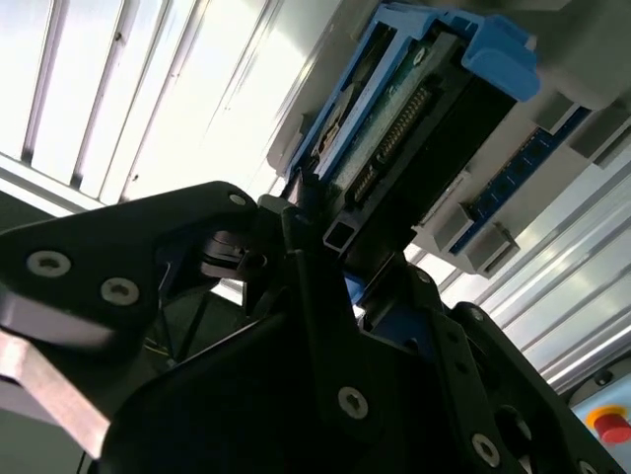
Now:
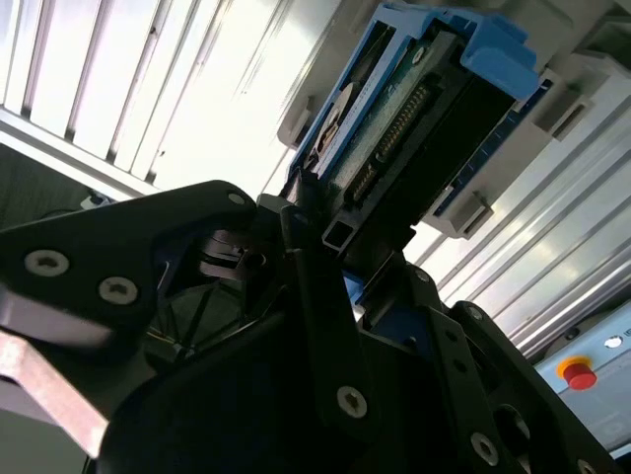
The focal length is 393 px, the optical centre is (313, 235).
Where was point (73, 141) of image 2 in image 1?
[31, 164]
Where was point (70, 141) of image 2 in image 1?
[28, 164]
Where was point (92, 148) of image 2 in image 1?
[53, 172]
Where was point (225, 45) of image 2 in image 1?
[204, 54]
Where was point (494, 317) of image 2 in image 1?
hidden
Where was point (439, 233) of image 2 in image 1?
[454, 268]
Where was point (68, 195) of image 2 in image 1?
hidden
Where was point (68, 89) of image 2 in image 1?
[22, 105]
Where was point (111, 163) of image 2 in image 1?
[77, 189]
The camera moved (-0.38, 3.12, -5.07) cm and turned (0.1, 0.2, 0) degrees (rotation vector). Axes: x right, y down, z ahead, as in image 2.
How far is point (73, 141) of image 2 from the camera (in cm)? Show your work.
Match in image 1: (31, 164)
Lens distortion: small
Corrected for the turn = (31, 164) rotated by (-0.1, -0.2, 0) degrees = (29, 165)
Disparity in x = 29 - 73 = -44 px
Pixels from centre = 29 - 313 = -284 px
Depth = (focal length × move right - pixels from centre × move ahead) / disparity = (393 × (-0.38) - (-284) × (-5.07)) / (-44) = (-149.34 - 1439.88) / (-44) = -1589.22 / (-44) = 36.1 cm
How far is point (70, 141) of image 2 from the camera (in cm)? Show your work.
Match in image 1: (28, 164)
Lens distortion: small
Corrected for the turn = (28, 164) rotated by (-0.1, -0.2, 0) degrees = (26, 165)
Disparity in x = 26 - 70 = -44 px
Pixels from centre = 26 - 313 = -287 px
Depth = (focal length × move right - pixels from centre × move ahead) / disparity = (393 × (-0.38) - (-287) × (-5.07)) / (-44) = (-149.34 - 1455.09) / (-44) = -1604.43 / (-44) = 36.5 cm
